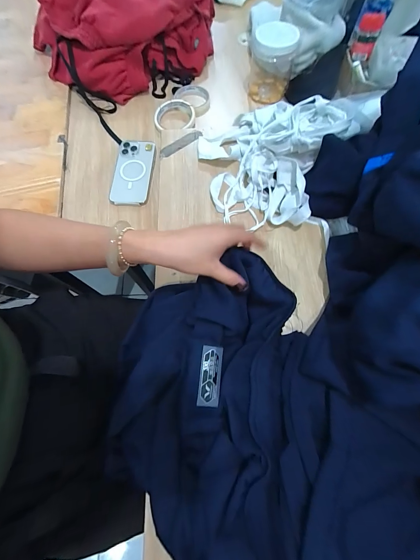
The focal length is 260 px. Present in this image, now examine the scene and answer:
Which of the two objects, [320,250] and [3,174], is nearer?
[320,250]

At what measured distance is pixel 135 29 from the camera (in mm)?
535

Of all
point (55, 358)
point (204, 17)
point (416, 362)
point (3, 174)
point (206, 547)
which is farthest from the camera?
point (204, 17)

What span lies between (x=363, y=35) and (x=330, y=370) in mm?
631

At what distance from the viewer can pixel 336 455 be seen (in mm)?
277

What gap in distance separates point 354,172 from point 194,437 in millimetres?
408

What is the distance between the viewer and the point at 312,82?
617mm

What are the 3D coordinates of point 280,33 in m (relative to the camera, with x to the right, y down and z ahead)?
(0.146, -0.516, 0.509)

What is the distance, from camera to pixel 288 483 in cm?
28.5

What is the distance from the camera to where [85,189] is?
1.716 ft

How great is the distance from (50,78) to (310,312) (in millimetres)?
824

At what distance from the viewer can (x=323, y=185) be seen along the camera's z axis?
402mm

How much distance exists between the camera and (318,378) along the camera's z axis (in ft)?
1.01

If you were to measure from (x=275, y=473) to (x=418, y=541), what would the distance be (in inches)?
4.54

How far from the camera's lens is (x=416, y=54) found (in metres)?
0.33

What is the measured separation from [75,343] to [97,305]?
0.328 feet

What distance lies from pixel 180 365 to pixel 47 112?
667mm

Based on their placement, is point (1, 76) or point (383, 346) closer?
point (383, 346)

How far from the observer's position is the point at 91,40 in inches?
21.08

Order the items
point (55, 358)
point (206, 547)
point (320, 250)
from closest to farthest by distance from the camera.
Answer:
point (206, 547) → point (55, 358) → point (320, 250)

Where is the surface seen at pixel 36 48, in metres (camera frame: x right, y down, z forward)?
(-0.468, -0.626, 0.642)

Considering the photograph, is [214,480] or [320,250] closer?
[214,480]

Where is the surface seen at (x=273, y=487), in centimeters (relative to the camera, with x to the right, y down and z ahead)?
(6.4, 21.0, 28.0)
